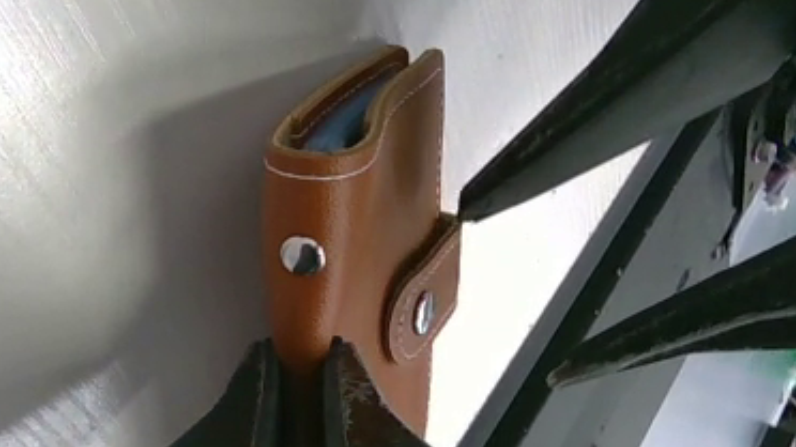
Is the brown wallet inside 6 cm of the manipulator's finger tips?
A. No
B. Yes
B

